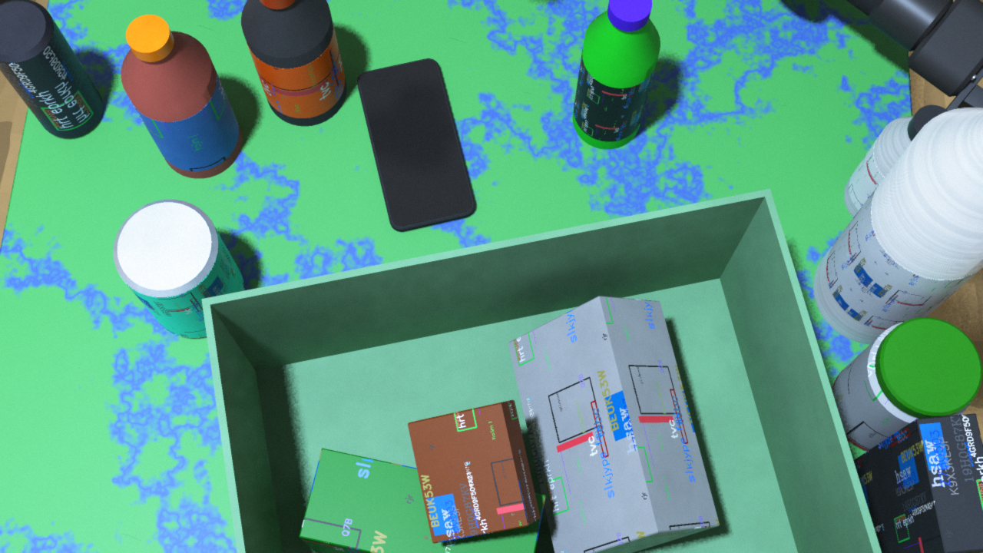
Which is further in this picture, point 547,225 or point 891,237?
point 547,225

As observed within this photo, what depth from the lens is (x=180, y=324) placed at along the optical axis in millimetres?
925

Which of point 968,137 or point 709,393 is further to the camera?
point 709,393

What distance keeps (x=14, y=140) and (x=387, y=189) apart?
1.124m

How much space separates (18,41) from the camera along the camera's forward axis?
0.896 meters

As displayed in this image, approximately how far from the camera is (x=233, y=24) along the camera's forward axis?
1.054 meters

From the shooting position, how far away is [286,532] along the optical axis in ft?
2.993

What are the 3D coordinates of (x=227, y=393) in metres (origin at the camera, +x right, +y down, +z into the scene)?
(-0.170, 0.075, 0.795)

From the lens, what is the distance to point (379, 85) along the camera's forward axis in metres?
1.027

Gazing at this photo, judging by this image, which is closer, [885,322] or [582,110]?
[885,322]

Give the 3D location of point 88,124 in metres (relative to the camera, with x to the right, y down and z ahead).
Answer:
(-0.328, -0.124, 1.008)

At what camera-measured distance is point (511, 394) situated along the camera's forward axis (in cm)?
94.7

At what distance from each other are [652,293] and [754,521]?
0.625 ft

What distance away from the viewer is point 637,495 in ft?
2.673

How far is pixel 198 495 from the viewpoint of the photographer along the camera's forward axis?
92.4 centimetres

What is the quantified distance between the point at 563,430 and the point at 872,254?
24.4cm

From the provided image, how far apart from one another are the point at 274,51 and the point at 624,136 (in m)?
0.287
